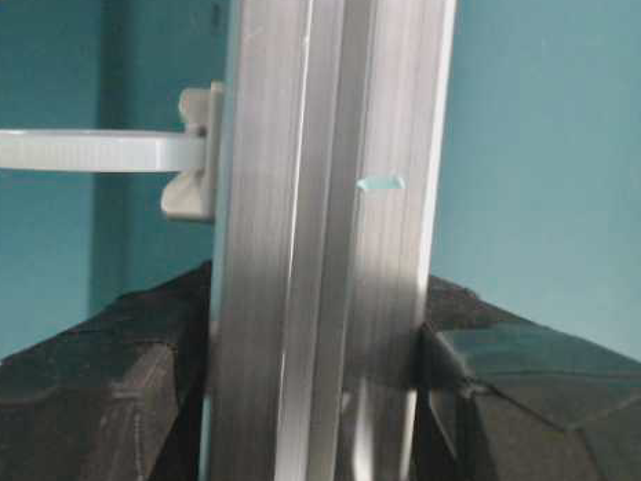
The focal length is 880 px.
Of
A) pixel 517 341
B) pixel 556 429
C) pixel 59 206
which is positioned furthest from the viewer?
pixel 59 206

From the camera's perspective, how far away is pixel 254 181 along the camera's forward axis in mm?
109

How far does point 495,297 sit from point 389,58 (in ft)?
0.33

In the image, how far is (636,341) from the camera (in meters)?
0.20

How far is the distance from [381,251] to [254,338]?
0.065 ft

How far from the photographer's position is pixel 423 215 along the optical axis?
0.370 feet

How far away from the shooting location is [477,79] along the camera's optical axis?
0.19m

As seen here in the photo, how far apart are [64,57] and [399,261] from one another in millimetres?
102

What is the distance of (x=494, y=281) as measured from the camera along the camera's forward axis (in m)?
0.20

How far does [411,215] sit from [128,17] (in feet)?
0.31

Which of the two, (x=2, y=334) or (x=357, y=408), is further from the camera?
(x=2, y=334)

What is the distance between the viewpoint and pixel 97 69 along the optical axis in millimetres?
182

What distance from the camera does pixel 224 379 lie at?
4.43 inches

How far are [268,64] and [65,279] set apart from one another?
102mm

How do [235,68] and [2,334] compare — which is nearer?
[235,68]

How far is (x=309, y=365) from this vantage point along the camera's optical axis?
11.4 cm

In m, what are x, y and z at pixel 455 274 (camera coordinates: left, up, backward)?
(-0.030, -0.008, -0.197)

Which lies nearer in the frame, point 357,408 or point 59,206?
point 357,408

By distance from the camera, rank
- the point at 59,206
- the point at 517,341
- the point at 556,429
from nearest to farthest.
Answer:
1. the point at 556,429
2. the point at 517,341
3. the point at 59,206

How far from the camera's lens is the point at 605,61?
0.19m

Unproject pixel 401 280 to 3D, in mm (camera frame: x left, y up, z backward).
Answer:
(-10, -5, -113)

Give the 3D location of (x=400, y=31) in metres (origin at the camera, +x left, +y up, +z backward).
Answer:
(-0.010, 0.026, -0.109)

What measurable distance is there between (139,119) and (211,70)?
0.060 feet
